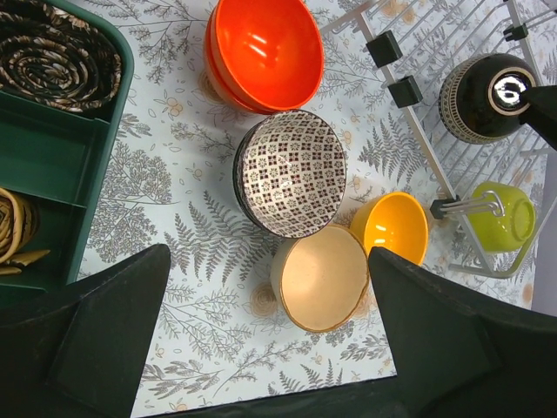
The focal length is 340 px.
How far should you strafe to line up with the yellow-orange bowl at [392, 222]? In cm, please. Tell me briefly.
Around 15.5cm right.

How much farther forward along the tool axis is the yellow-orange bowl at [392, 222] than the fingertips? In cm, please. Tell me briefly.
Approximately 18.9cm.

how far left or right do the fingers have to go to be in line with the red-orange bowl at [267, 45]
In cm, please. Tell me briefly.
That's 0.4cm left.

Is the beige bowl at [319, 272] less than 10cm from the gripper's fingertips?
No

The lime green bowl at [501, 234] within 20cm of the fingers' ends?
No

Ignoring left-right and up-down, how far ahead of the fingers along the approach axis is the patterned bowl at [291, 165]? In cm, please. Tell me briefly.
Estimated 18.7cm.

Along the approach axis, how far is the green compartment tray at [55, 151] ahead of the jaws? In cm, please. Tell me briefly.
Something like 13.4cm.

